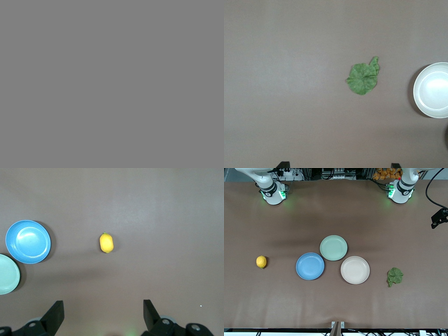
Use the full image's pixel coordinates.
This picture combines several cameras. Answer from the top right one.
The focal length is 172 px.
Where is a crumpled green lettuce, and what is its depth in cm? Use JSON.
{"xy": [363, 78], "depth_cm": 62.2}
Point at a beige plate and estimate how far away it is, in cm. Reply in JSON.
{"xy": [441, 90], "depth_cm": 61.7}
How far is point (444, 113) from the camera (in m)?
0.62
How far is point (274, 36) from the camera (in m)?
0.61
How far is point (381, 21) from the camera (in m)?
0.60
